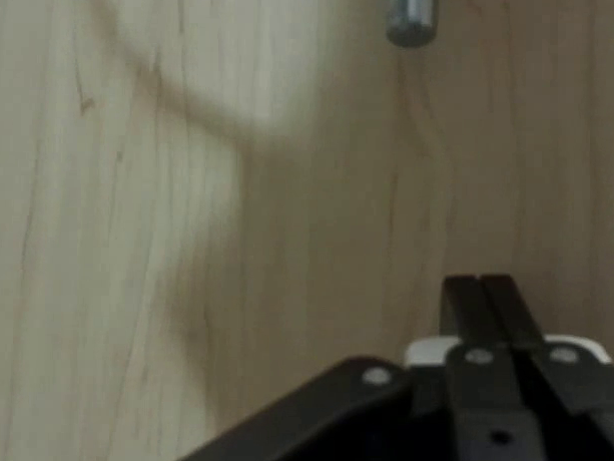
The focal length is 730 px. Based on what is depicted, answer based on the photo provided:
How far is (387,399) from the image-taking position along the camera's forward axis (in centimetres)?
11.3

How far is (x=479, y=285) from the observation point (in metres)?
0.158

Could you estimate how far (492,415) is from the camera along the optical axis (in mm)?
100

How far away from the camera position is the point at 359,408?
11.0 cm
